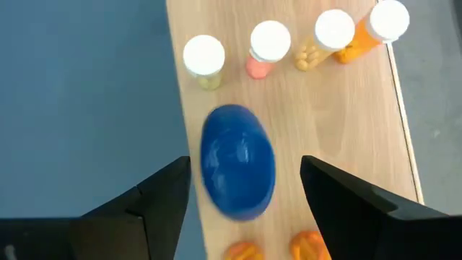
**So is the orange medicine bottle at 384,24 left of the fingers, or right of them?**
Pretty sure it's right.

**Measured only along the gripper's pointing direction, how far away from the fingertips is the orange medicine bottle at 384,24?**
7.3cm from the fingertips.

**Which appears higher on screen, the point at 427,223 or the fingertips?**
The fingertips are higher in the 2D image.

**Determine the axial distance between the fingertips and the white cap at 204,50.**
6.3cm forward.

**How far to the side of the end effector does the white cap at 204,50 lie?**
Roughly 2.7cm to the left for the white cap at 204,50.

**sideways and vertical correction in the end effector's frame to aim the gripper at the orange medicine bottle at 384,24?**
In the gripper's frame, pointing the fingers straight at the orange medicine bottle at 384,24 calls for a shift of 9.2cm to the right and 6.6cm up.

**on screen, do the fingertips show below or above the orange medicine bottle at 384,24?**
The fingertips appear below the orange medicine bottle at 384,24 in the image.

